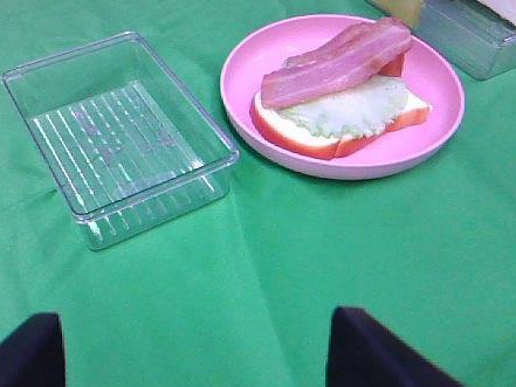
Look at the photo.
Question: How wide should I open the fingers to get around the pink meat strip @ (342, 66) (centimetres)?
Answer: 4.1

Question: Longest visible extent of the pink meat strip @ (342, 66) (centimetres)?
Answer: 14.3

